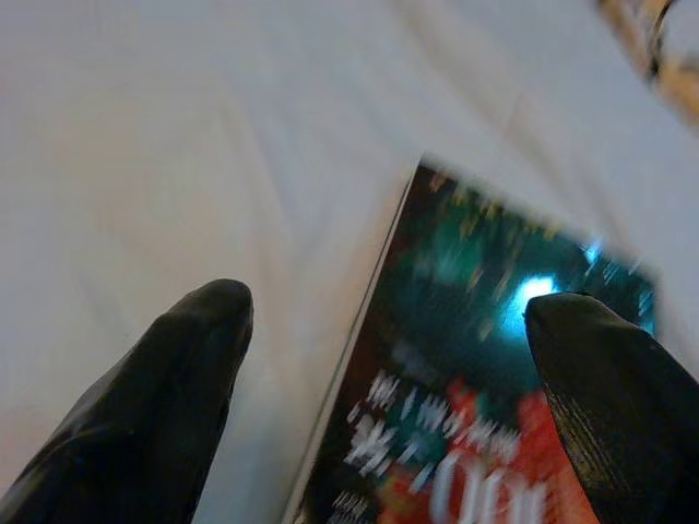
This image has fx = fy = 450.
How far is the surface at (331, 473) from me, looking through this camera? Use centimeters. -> around 14.6 centimeters
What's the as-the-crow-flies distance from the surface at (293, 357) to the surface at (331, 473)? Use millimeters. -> around 42 millimeters
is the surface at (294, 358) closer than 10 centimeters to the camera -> no
